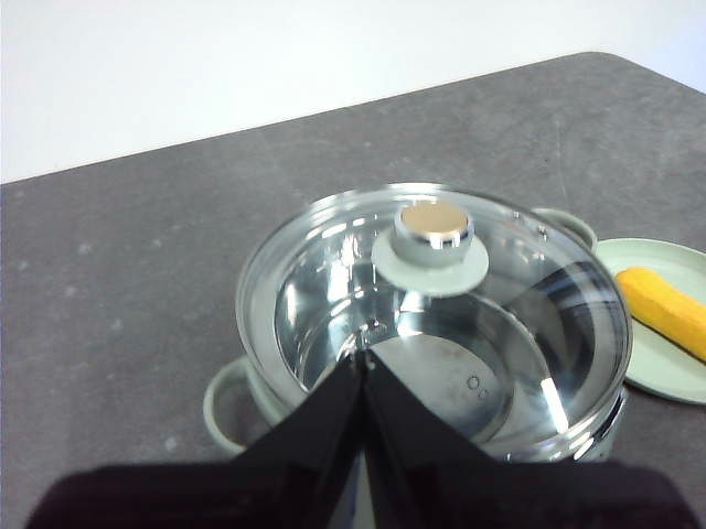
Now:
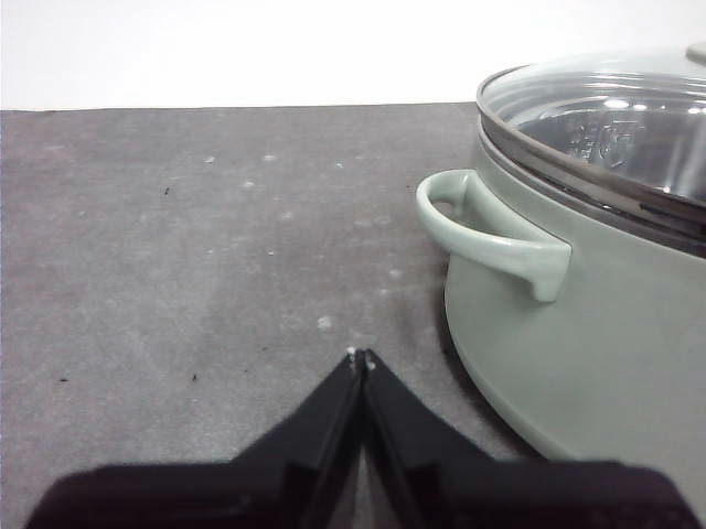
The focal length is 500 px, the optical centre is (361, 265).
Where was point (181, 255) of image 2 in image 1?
[24, 403]
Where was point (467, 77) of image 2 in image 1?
[263, 102]
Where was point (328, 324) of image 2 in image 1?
[174, 445]
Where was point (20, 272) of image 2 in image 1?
out of view
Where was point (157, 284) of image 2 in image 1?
[11, 446]
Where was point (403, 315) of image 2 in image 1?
[236, 415]
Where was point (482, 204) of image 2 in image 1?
[254, 395]
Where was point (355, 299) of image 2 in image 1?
[194, 409]
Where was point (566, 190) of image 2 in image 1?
hidden
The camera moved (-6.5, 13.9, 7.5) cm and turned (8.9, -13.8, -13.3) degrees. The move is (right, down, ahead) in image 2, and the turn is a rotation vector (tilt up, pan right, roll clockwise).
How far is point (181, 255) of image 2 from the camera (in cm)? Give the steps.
Match in image 1: (24, 403)
Lens distortion: small
Without the rotation = (24, 403) rotated by (-8.9, 13.8, 13.3) degrees = (139, 404)
Disparity in y = 404 - 255 = 149 px
Pixels from centre = 404 - 265 = 139 px
Depth = (focal length · move down - pixels from centre · move ahead) / disparity = (500 · 13.9 - 139 · 7.5) / 149 = (6950 - 1042.5) / 149 = 5907.5 / 149 = 39.6 cm
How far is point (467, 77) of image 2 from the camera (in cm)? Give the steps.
Match in image 1: (263, 102)
Lens distortion: small
Without the rotation = (263, 102) rotated by (-8.9, 13.8, 13.3) degrees = (415, 182)
Disparity in y = 182 - 77 = 105 px
Pixels from centre = 182 - 265 = -83 px
Depth = (focal length · move down - pixels from centre · move ahead) / disparity = (500 · 13.9 - (-83) · 7.5) / 105 = (6950 - (-622.5)) / 105 = 7572.5 / 105 = 72.1 cm
